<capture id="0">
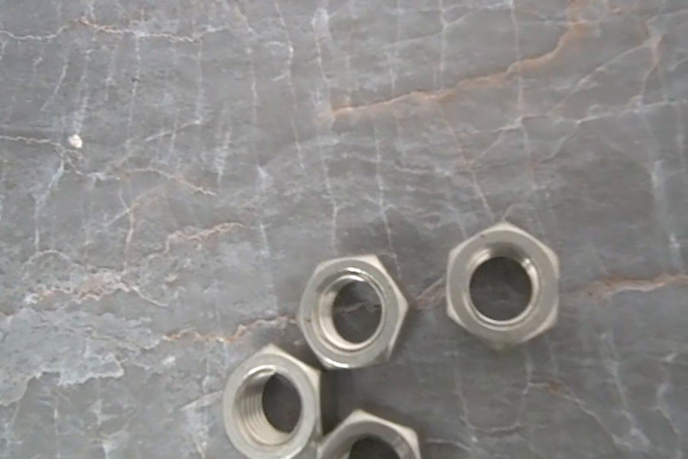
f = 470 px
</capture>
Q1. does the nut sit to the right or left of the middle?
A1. right

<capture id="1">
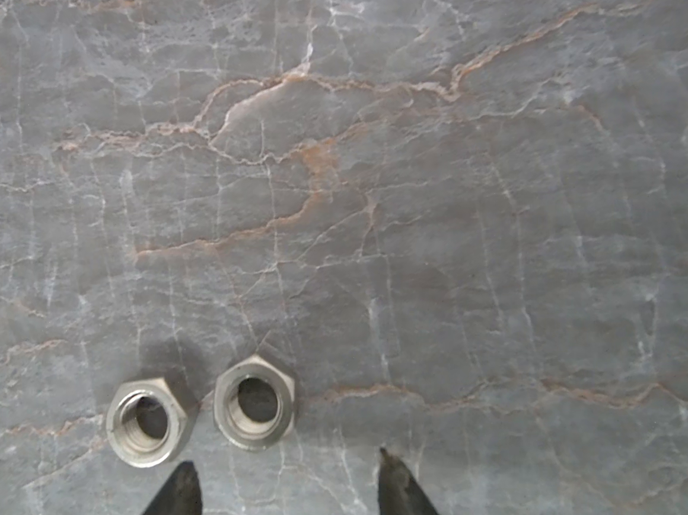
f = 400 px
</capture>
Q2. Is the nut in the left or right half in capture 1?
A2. left

